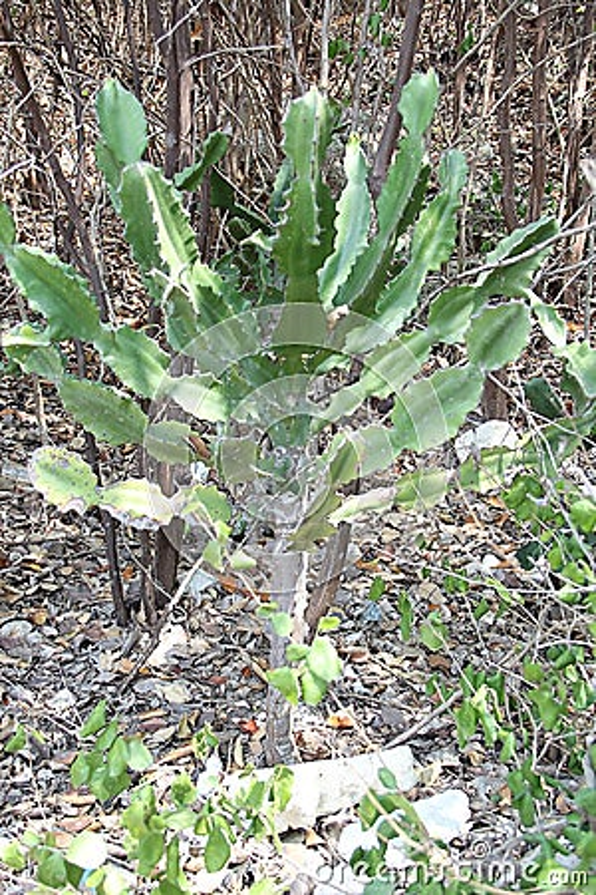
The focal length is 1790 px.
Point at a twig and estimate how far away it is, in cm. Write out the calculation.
Position in the image: (424, 720)
Endpoints: (388, 748), (461, 693)
Size in the image = sqrt((461 - 388)^2 + (748 - 693)^2) = 91 px
True size: about 12.6 cm
Distance = focal length * true size / size in the image = 1790 * 12.6 / 91 = 247.8 cm
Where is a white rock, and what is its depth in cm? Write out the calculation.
Position in the image: (334, 784)
Endpoints: (231, 790), (412, 764)
Size in the image = sqrt((412 - 231)^2 + (790 - 764)^2) = 183 px
True size: about 26.8 cm
Distance = focal length * true size / size in the image = 1790 * 26.8 / 183 = 262.1 cm
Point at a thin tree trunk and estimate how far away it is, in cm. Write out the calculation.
Position in the image: (297, 609)
Endpoints: (277, 762), (291, 498)
Size in the image = sqrt((291 - 277)^2 + (762 - 498)^2) = 264 px
True size: about 37.9 cm
Distance = focal length * true size / size in the image = 1790 * 37.9 / 264 = 257.0 cm
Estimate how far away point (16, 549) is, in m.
3.333
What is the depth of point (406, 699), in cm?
289.2
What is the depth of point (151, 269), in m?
2.458
